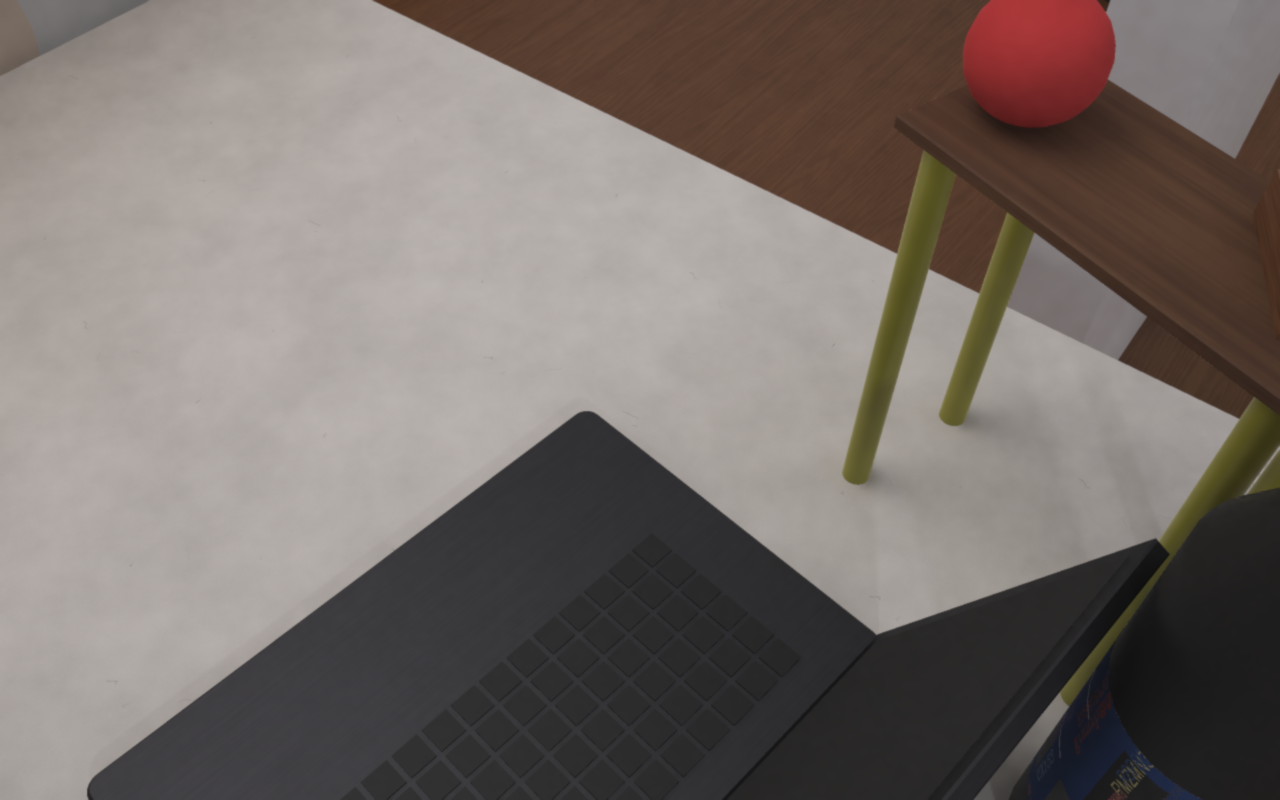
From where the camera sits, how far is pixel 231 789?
0.557m

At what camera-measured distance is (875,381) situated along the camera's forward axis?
625mm

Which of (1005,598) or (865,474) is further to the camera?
(865,474)

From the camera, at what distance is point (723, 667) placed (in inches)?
23.70

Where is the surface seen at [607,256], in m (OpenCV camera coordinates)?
(-0.024, -0.104, 0.823)

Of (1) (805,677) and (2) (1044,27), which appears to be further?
(1) (805,677)

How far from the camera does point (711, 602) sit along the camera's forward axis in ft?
2.060

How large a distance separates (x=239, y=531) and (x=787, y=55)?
6.411 ft

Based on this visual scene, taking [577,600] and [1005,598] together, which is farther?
[577,600]

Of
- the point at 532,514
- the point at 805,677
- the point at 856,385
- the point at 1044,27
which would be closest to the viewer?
the point at 1044,27

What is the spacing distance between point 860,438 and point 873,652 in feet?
0.432

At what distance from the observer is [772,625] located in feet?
2.032

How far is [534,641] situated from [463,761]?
0.243 feet

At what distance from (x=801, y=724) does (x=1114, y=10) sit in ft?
2.391

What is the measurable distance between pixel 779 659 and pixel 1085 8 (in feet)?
1.138

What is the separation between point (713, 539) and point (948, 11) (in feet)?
7.050

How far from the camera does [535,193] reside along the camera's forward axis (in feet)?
2.846

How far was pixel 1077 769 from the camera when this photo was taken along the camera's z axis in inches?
18.69

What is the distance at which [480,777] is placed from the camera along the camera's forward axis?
22.12 inches

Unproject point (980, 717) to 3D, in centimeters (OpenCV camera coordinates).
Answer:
(12.0, 11.2, 40.2)

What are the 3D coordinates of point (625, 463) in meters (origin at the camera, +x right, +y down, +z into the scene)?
(-0.009, 0.038, 0.689)

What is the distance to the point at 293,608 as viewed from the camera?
63.5cm

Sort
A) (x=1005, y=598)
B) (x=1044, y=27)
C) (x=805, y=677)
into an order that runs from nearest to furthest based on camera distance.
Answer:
(x=1044, y=27), (x=1005, y=598), (x=805, y=677)
